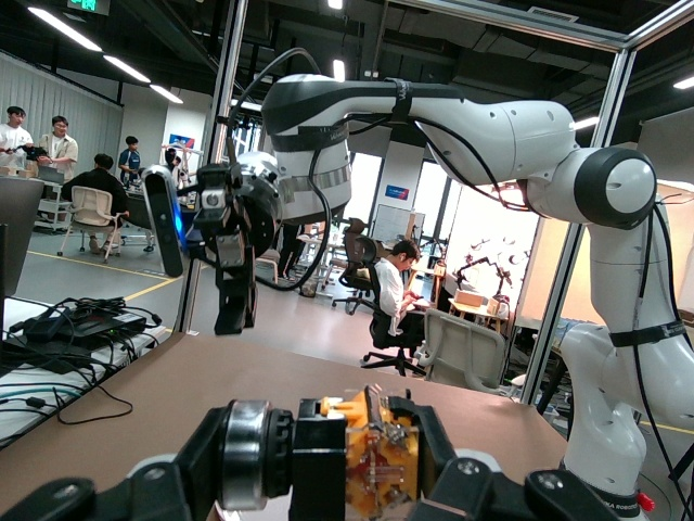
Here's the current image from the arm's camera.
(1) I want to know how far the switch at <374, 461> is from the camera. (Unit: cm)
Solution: 14 cm
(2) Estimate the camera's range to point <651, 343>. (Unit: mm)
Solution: 612 mm
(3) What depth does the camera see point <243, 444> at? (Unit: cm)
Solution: 13 cm
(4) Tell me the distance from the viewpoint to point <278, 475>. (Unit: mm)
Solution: 133 mm
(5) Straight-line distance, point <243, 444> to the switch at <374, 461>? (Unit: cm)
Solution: 4 cm
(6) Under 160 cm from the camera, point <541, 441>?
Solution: yep
